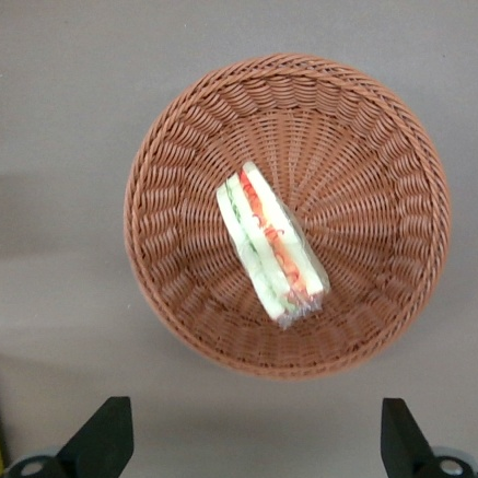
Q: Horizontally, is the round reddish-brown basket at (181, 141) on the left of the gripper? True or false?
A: True
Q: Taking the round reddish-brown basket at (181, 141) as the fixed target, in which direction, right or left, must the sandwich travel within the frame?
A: Left
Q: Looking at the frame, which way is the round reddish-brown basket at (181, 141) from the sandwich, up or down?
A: Up
